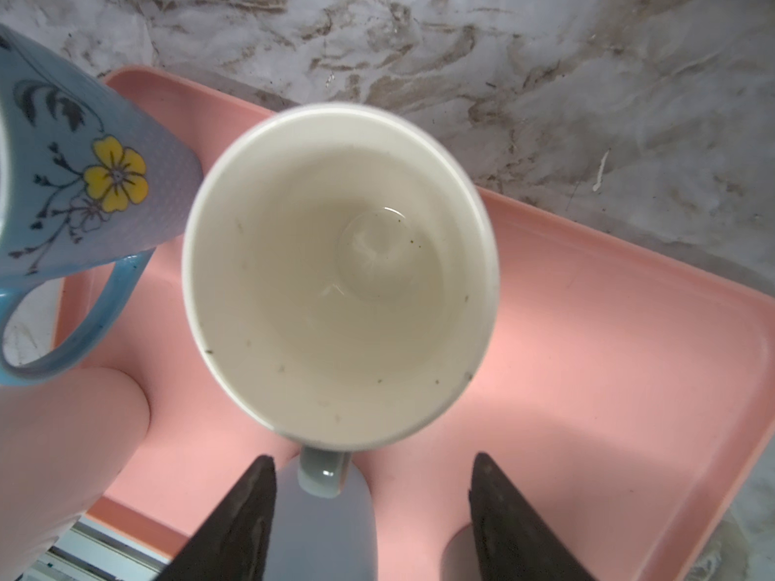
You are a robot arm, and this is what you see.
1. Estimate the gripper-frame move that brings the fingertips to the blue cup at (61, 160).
3.7 inches left, 2.9 inches up and 1.7 inches forward, gripper frame.
